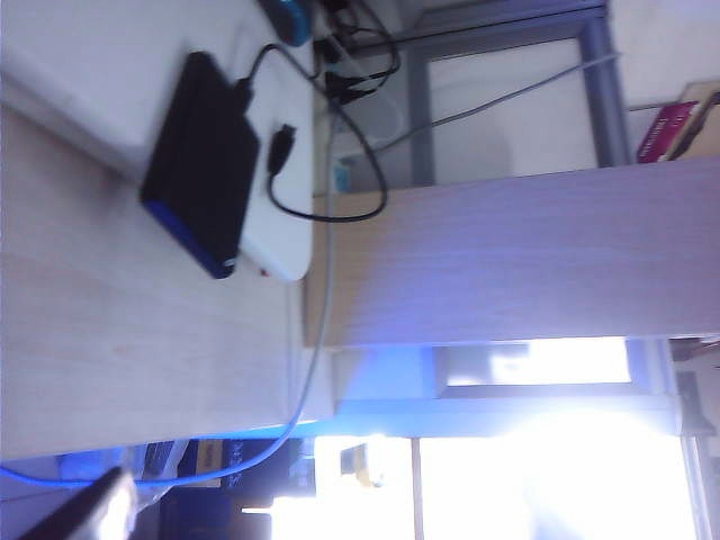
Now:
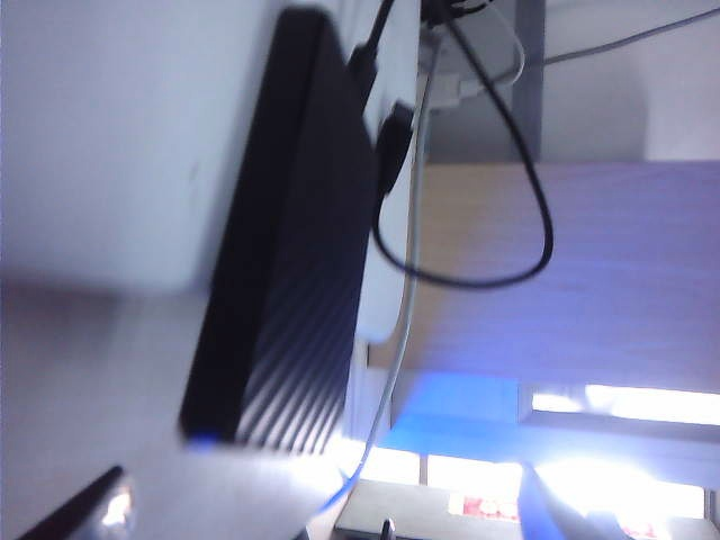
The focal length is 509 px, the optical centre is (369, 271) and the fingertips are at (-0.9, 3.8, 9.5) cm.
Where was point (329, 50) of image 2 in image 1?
[213, 71]
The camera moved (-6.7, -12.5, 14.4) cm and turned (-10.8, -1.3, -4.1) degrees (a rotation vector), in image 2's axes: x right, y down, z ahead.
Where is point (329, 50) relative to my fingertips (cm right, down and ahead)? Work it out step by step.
In image 1: (213, 71)
Lens distortion: small
With the camera's turn undone = (213, 71) rotated by (10.8, 1.3, 4.1) degrees = (230, -60)
Parallax in y = -60 - 50 = -110 px
Pixels from centre = -60 - 271 = -331 px
Depth = (focal length × move down - pixels from centre × move ahead) / parallax = (509 × (-12.5) - (-331) × 14.4) / (-110) = (-6362.5 - (-4766.4)) / (-110) = -1596.1 / (-110) = 14.5 cm
Right of the camera = (x - centre x) × depth / focal length = (329 - 369) × 14.5 / 509 = -1.1 cm
Down from the camera = (y - centre y) × depth / focal length = (50 - 271) × 14.5 / 509 = -6.3 cm
From the fingertips = (right, down, depth) - fingertips = (-1.1, -6.3, 14.5) - (-0.9, 3.8, 9.5) = (-0.2, -10.1, 5.0) cm
Would the fingertips close on that exact spot? no
